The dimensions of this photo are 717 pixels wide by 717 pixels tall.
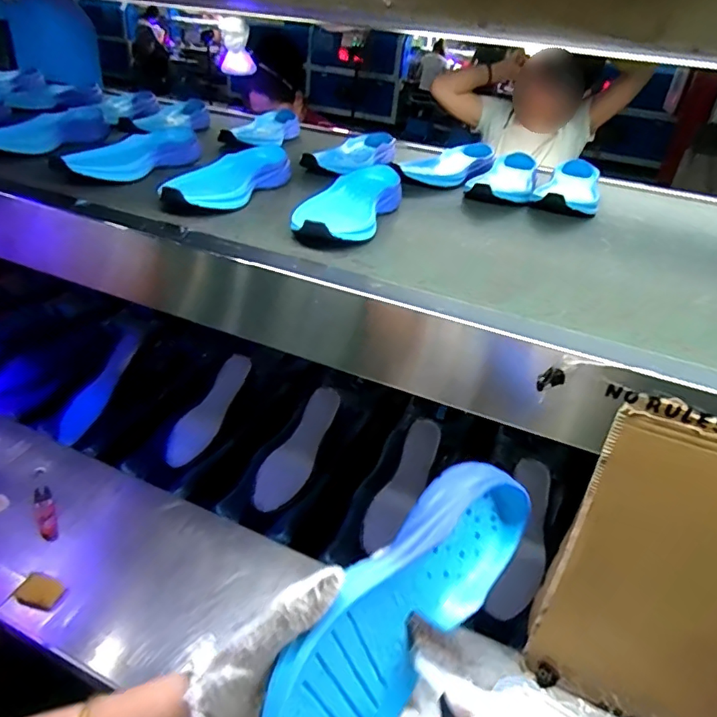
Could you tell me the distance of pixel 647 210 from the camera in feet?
2.90

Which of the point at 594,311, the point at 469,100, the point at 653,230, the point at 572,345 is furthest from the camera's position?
the point at 469,100

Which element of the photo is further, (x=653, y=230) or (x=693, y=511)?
(x=653, y=230)

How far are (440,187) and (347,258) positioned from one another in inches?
15.03

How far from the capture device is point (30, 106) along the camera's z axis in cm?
108.6

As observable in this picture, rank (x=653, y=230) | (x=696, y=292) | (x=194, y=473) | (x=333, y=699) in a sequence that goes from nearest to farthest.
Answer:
(x=333, y=699) < (x=696, y=292) < (x=653, y=230) < (x=194, y=473)

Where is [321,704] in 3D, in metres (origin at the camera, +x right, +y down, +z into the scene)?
(-0.022, 0.207, 0.319)

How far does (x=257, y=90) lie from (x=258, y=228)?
3.961 ft

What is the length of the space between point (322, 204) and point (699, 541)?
55.6 cm

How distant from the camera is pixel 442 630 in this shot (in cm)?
37.0

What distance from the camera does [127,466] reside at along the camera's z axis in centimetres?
90.7

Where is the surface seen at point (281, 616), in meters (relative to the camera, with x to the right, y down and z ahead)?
(-0.045, 0.151, 0.310)

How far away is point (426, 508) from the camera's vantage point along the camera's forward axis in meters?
0.38

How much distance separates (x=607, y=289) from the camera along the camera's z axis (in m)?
0.57

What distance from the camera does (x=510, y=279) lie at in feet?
1.86

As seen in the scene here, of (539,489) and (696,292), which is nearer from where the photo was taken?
(696,292)

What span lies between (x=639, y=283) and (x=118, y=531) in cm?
77.6

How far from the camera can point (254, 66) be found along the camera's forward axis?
4.929ft

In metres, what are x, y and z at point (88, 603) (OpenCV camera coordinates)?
(-0.349, 0.314, 0.681)

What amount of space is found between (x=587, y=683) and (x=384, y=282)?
1.667ft

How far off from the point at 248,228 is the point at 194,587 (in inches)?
18.77

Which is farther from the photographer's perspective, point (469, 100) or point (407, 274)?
point (469, 100)

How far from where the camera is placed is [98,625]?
666 millimetres
